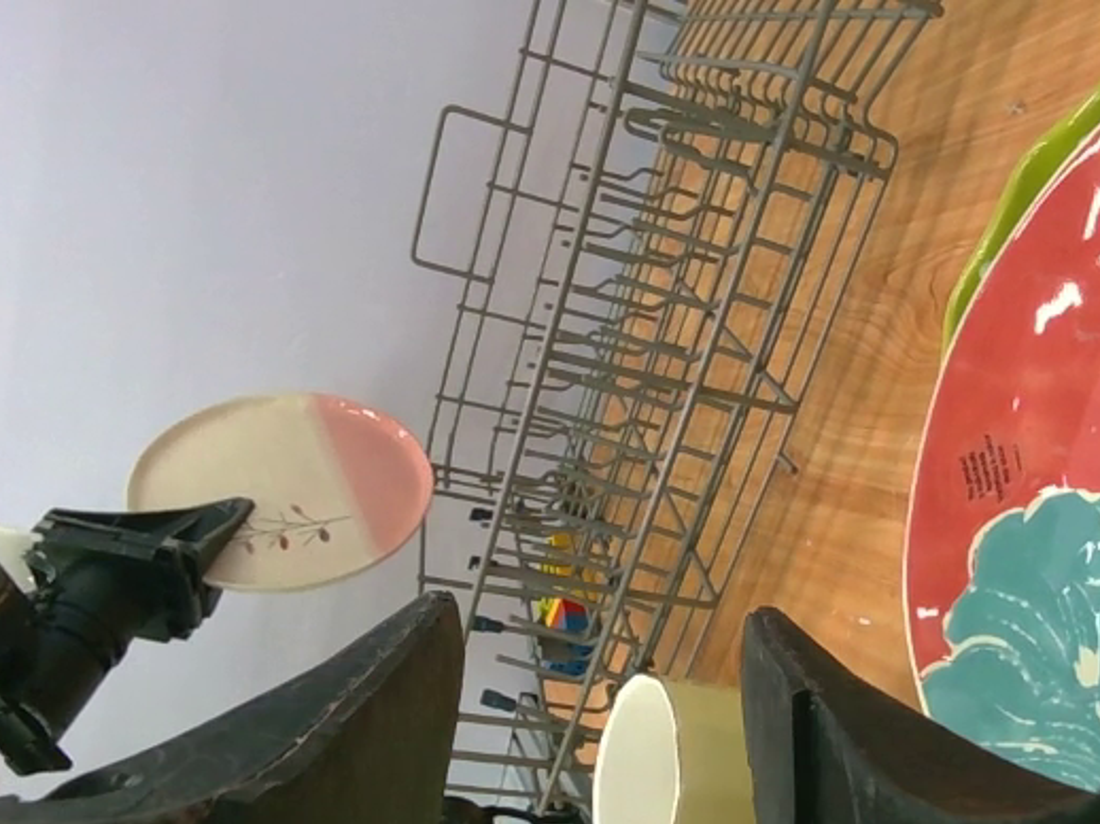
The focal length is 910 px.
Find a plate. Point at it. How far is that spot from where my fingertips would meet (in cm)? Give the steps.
Where the fingertips would meet: at (597, 614), depth: about 14.9 cm
Plate: at (302, 451), depth: about 69.1 cm
Forward = object depth - fingertip depth = 69.1 - 14.9 = 54.2 cm
Right of the fingertips: about -24.6 cm
Down from the fingertips: about -5.8 cm
Straight-line distance = sqrt(forward^2 + right^2 + down^2) = sqrt(54.2^2 + (-24.6)^2 + (-5.8)^2) = 59.8 cm
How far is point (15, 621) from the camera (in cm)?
46.7
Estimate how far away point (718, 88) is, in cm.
73.4
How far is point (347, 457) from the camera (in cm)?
69.4
